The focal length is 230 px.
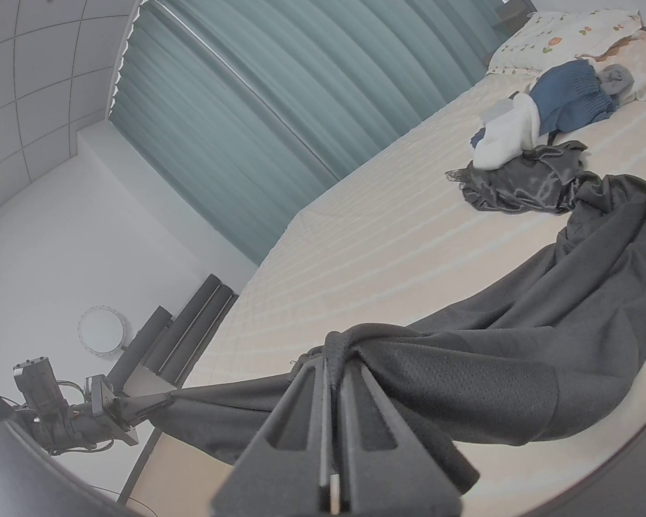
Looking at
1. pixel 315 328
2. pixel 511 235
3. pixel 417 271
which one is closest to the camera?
pixel 511 235

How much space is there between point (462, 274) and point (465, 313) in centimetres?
9.9

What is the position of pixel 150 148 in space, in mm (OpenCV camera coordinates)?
(-1990, -1215, 2143)

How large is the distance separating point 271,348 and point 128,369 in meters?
2.06

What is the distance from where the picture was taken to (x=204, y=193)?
2.36 metres

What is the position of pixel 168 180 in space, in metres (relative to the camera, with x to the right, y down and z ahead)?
(-1.848, -0.892, 2.402)

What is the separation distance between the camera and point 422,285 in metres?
0.38

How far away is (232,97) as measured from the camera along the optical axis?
61.53 inches

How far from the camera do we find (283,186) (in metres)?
2.03

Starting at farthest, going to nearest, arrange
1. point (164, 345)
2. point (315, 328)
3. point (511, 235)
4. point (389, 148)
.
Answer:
point (164, 345)
point (389, 148)
point (315, 328)
point (511, 235)

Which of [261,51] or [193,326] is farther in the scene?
[193,326]

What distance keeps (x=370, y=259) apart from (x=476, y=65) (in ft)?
5.01

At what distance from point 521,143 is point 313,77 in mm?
1528

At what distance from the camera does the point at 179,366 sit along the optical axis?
1.94 metres

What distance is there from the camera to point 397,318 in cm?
37.4

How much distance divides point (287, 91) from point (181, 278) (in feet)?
7.38

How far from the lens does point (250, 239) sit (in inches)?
104.88

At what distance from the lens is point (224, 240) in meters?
2.76

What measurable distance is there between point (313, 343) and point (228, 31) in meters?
2.08

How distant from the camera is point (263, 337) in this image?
0.69 meters

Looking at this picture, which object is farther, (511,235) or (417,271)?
(417,271)

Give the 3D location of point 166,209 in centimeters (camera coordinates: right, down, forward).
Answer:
(-179.6, -52.6, 235.4)
